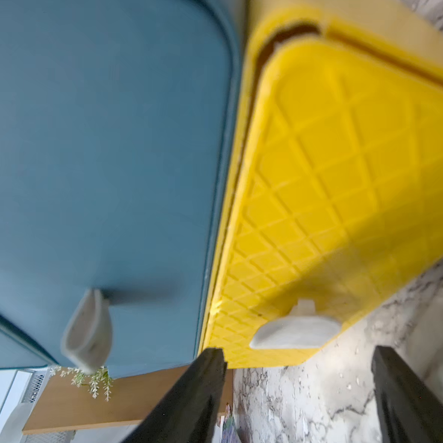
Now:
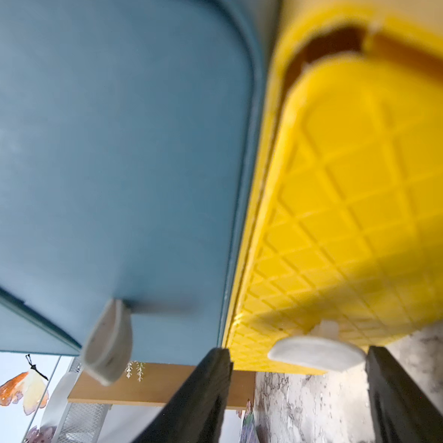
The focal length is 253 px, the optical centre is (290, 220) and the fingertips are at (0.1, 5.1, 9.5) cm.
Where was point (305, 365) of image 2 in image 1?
[286, 348]
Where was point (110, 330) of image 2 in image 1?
[90, 319]
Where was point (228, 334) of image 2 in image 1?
[207, 325]
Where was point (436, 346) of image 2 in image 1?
[395, 309]
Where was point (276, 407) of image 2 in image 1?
[257, 404]
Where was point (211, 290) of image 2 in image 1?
[191, 270]
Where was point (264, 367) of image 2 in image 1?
[243, 362]
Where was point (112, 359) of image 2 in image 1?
[95, 345]
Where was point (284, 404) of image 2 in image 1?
[264, 399]
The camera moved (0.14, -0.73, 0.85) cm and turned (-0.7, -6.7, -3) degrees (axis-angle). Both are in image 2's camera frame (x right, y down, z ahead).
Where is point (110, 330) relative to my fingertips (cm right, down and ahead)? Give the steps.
In image 1: (90, 319)
Lens distortion: small
With the camera's turn undone = (90, 319) rotated by (0.7, 6.7, 3) degrees = (131, 299)
Shift in y = 299 - 330 = -31 px
Pixels from centre = 299 - 220 = 79 px
Depth = (focal length * move down - pixels from centre * move ahead) / shift = (253 * (-0.73) - 79 * 0.85) / (-31) = (-184.69 - 67.15) / (-31) = -251.84 / (-31) = 8.1 cm
Right of the camera ~ -5.8 cm
Down from the camera ~ 3.3 cm
From the fingertips = (right, down, depth) - fingertips = (-5.8, 3.3, 8.1) - (0.1, 5.1, 9.5) = (-5.9, -1.8, -1.4) cm
Would the fingertips close on that exact spot? no
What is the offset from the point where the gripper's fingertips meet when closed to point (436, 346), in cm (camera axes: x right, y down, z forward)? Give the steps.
In image 1: (395, 309)
Lens distortion: small
With the camera's turn undone = (395, 309) rotated by (0.7, 6.7, 3) degrees = (426, 317)
Shift in y = 317 - 346 = -29 px
Pixels from centre = 317 - 220 = 97 px
Depth = (focal length * move down - pixels from centre * move ahead) / shift = (253 * (-0.73) - 97 * 0.85) / (-29) = (-184.69 - 82.45) / (-29) = -267.14 / (-29) = 9.2 cm
Right of the camera ~ 5.3 cm
Down from the camera ~ 4.3 cm
From the fingertips = (right, down, depth) - fingertips = (5.3, 4.3, 9.2) - (0.1, 5.1, 9.5) = (5.2, -0.8, -0.3) cm
Would the fingertips close on that exact spot? no
